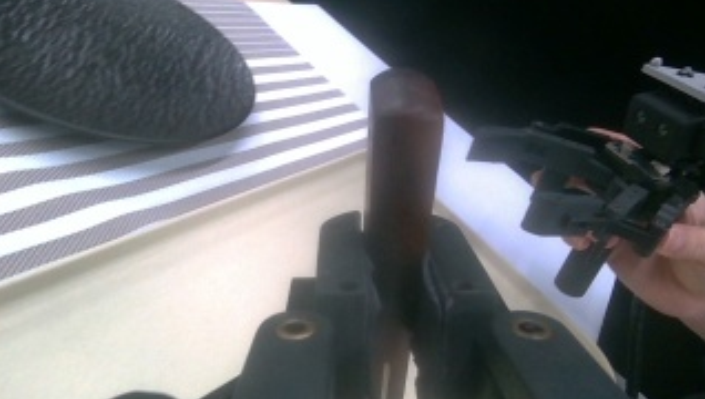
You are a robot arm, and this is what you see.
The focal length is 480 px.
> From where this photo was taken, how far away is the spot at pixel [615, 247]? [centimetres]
It's about 36.8 cm away.
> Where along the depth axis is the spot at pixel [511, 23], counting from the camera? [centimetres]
Approximately 104.1 cm.
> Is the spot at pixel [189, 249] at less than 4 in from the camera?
No
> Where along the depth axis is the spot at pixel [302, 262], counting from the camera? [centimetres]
It's 29.5 cm away.
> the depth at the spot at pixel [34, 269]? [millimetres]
Its depth is about 210 mm.
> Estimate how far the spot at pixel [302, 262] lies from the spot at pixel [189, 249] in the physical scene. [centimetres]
approx 6.9 cm
